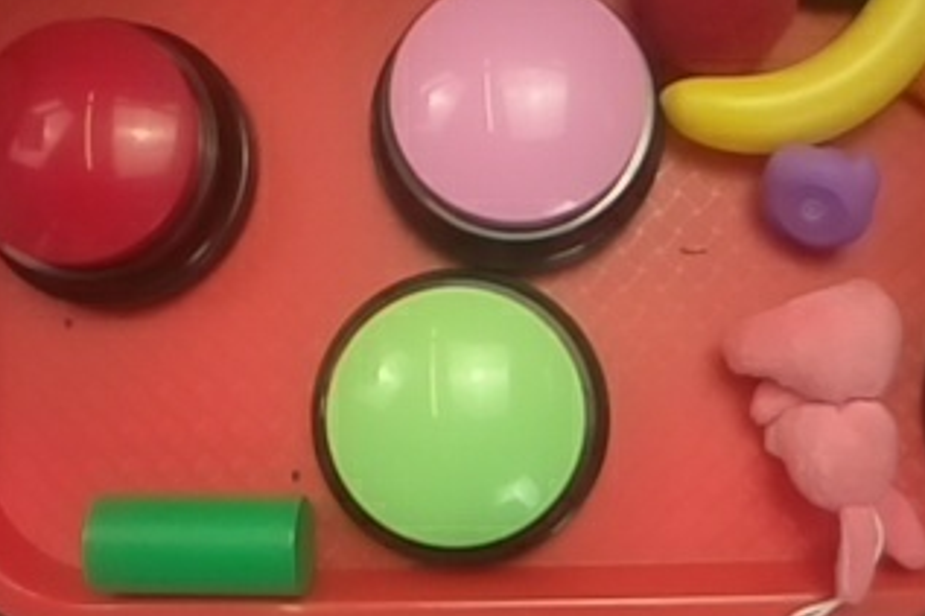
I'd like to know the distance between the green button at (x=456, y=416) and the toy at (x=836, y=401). 0.103m.
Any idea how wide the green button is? 0.081m.
